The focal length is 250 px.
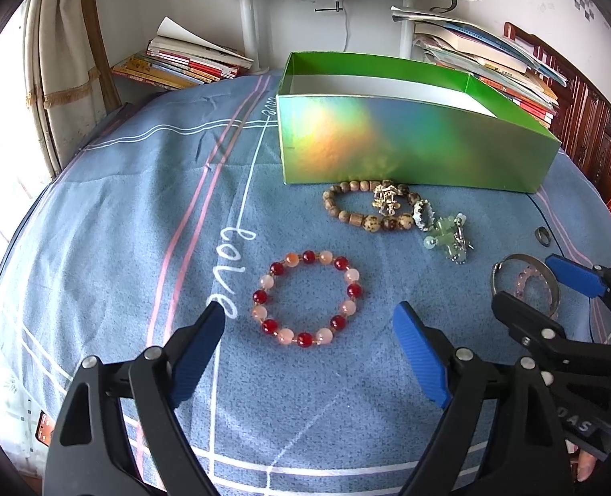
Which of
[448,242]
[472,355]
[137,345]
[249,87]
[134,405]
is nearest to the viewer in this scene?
[472,355]

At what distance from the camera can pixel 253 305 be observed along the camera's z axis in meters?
0.131

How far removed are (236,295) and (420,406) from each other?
0.381 ft

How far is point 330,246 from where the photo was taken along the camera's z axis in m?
0.153

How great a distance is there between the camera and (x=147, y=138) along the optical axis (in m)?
0.269

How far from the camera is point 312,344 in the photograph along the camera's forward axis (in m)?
0.117

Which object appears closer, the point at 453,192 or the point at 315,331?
the point at 315,331

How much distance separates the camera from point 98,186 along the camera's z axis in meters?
0.215

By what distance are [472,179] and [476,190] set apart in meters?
0.015

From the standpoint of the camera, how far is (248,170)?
0.205 metres

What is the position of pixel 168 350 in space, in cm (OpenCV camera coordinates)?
(-4.8, 3.6, 7.1)

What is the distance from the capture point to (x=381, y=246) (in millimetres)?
152

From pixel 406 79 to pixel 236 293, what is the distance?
1.141ft

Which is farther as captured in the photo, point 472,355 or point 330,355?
point 330,355

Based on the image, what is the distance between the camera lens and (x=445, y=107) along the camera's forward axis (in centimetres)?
12.6

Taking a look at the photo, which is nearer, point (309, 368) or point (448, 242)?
point (309, 368)

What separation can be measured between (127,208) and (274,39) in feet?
1.748

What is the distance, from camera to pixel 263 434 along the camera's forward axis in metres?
0.090

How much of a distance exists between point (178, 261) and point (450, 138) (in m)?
0.210

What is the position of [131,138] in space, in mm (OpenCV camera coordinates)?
(-271, -165, 283)

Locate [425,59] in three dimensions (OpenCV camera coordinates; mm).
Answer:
(279, -434, 397)

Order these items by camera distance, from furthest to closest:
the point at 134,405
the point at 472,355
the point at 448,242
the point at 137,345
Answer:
the point at 448,242 > the point at 137,345 > the point at 134,405 > the point at 472,355
